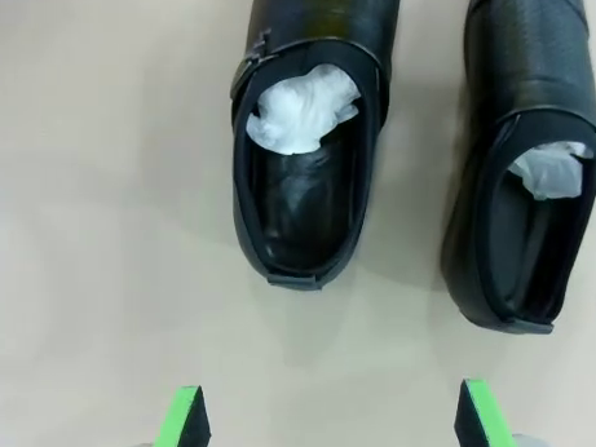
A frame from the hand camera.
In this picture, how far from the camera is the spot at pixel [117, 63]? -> around 11.9 inches
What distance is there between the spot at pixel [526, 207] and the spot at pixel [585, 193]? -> around 1.4 inches
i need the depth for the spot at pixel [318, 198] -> around 9.7 inches
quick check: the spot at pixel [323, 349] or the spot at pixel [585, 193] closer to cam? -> the spot at pixel [585, 193]
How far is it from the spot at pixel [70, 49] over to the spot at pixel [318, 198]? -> around 8.6 inches
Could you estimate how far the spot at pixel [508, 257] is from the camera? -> around 9.1 inches
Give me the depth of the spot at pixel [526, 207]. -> around 9.4 inches
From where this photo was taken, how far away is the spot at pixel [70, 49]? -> around 11.9 inches
